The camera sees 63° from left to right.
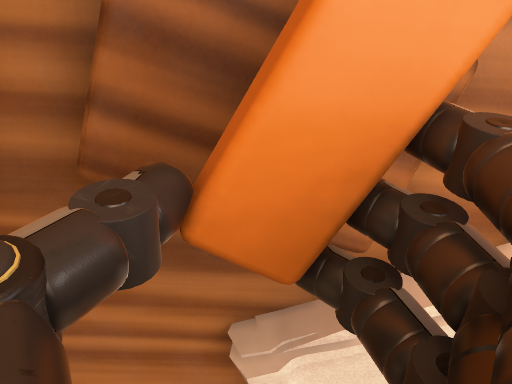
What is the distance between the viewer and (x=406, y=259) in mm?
133

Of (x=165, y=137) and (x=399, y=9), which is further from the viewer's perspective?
(x=165, y=137)

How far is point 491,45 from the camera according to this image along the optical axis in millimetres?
246

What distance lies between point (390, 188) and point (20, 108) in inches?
8.96

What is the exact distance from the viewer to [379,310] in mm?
139

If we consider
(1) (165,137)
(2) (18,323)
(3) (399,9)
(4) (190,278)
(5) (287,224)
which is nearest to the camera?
(2) (18,323)

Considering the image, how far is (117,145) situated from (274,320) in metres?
0.198

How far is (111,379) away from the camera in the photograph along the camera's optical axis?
38.9 cm

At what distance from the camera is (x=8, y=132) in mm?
267

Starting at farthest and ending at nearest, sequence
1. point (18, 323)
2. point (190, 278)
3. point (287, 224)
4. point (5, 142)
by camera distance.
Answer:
point (190, 278) > point (5, 142) > point (287, 224) > point (18, 323)

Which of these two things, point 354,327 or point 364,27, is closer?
point 364,27

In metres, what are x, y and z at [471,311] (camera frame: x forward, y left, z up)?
(0.105, -0.054, -0.030)

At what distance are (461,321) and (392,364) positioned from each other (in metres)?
0.028

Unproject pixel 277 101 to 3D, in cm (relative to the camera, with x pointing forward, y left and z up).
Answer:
(12.1, -0.6, 2.6)

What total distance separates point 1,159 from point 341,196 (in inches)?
9.45

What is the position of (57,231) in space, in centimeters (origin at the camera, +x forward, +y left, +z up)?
(11.0, 5.2, -1.0)

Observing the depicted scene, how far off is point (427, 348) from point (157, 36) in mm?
166

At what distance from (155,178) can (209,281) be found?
205mm

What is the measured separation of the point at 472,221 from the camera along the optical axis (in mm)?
308

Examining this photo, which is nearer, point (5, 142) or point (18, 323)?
point (18, 323)

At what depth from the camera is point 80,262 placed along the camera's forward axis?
4.25 inches

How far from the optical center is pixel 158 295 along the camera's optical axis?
33.8 centimetres

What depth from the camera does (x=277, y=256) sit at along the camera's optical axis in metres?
0.149
